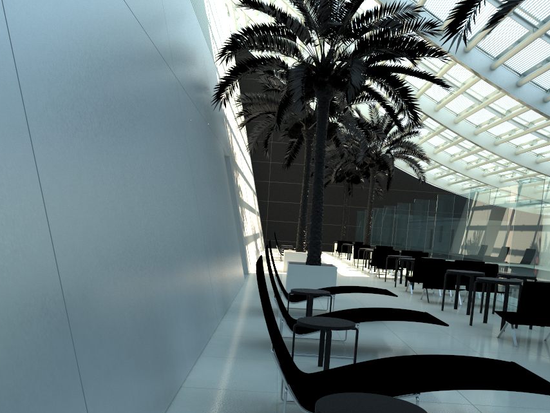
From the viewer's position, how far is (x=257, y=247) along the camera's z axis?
24.4 meters

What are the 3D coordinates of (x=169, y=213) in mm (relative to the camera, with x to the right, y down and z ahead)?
(-1007, 72, 5403)

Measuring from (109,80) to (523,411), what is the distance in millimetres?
4083

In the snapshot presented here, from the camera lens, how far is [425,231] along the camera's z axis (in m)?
19.8

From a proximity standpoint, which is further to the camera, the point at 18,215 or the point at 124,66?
the point at 124,66

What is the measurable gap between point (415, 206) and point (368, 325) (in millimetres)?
12253

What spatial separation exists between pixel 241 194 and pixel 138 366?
1558 cm

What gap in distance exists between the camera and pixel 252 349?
6094 mm

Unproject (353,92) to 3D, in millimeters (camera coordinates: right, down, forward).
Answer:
(1361, -1947, 10204)

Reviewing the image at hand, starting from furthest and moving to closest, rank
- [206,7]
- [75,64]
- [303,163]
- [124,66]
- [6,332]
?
1. [303,163]
2. [206,7]
3. [124,66]
4. [75,64]
5. [6,332]

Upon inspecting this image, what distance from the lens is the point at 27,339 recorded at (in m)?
2.07

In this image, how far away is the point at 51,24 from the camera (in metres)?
3.13

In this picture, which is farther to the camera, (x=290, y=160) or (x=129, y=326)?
(x=290, y=160)

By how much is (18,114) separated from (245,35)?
8.61 meters

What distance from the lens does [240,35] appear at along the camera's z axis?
1179 centimetres

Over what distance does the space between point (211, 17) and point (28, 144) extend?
1680 centimetres

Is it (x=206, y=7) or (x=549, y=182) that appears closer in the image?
(x=549, y=182)

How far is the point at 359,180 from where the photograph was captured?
33.1 m

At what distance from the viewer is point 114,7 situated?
15.6 feet

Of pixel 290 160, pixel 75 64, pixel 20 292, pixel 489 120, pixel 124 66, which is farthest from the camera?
pixel 489 120

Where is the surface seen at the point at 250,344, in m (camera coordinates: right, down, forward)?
(-0.28, 1.59, 6.36)

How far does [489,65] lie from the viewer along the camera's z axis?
17.9 metres

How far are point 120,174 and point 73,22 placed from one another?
943 mm
